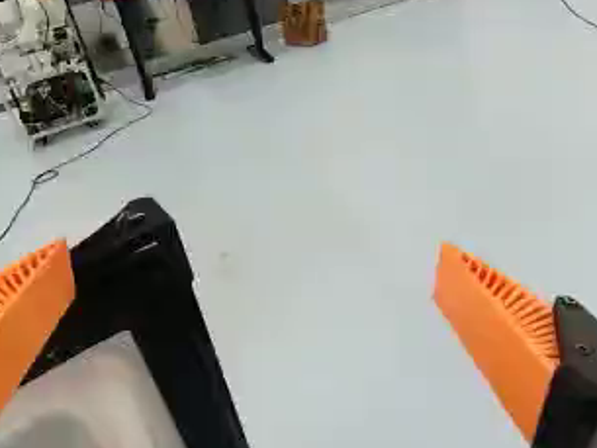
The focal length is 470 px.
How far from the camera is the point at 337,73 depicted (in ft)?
9.253

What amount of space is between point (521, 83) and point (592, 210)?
1.038 m

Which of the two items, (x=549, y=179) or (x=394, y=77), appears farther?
(x=394, y=77)

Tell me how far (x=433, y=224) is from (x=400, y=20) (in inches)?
105.85

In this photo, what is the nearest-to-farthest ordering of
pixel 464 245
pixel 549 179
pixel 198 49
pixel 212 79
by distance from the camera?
1. pixel 464 245
2. pixel 549 179
3. pixel 212 79
4. pixel 198 49

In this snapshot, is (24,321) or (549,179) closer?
(24,321)

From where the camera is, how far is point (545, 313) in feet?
0.498

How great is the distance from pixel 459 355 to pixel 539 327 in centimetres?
103.9

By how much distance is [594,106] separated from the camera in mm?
1959

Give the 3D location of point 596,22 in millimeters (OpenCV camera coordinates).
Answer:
(1755, -1194, 2746)

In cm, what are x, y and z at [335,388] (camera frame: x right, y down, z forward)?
(7.5, 34.4, 108.4)

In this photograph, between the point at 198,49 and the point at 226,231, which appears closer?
the point at 226,231

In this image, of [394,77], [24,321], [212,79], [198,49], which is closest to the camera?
[24,321]

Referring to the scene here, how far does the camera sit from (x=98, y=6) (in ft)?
10.235

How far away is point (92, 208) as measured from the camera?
192.7 centimetres

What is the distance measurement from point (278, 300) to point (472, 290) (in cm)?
118.6

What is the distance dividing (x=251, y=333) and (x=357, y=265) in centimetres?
36.7

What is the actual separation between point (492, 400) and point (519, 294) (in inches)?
37.90

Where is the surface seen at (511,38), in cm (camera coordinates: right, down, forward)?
(128.4, -112.4, 278.7)

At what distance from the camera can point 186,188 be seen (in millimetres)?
1940

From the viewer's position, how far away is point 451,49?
9.221 ft

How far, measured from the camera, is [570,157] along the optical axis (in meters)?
1.691

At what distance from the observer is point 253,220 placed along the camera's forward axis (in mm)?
1672
